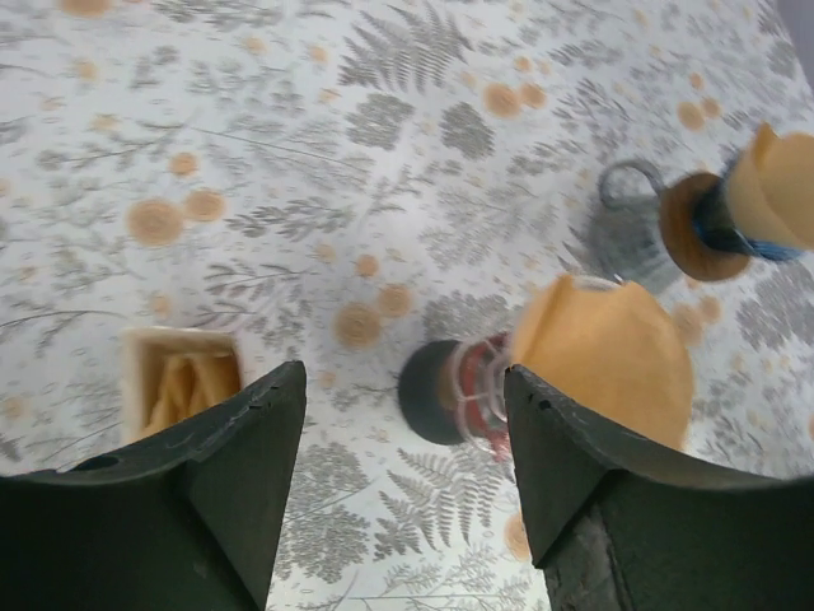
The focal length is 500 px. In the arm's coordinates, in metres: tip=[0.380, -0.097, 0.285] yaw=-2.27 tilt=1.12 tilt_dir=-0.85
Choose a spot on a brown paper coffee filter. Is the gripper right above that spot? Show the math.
Brown paper coffee filter: pixel (608, 349)
Where the gripper would land: (304, 407)
Offset right in the picture ~ 0.115 m
Offset up in the picture ~ 0.021 m
Picture right, in the arm's axes = (cos(yaw), sin(yaw)) = (cos(-2.27), sin(-2.27)) = (-0.644, -0.765)
Picture up, in the arm's axes = (-sin(yaw), cos(yaw)) = (0.765, -0.644)
Move = offset right * picture right + offset up * picture up = 0.115 * (-0.644, -0.765) + 0.021 * (0.765, -0.644) = (-0.058, -0.101) m
Target = tip + move = (0.380, -0.097) + (-0.058, -0.101) = (0.322, -0.198) m
Length of the move = sqrt((-0.058)**2 + (-0.101)**2) = 0.116 m
Lined up (within 0.02 m)? 0.116 >= 0.02, so no
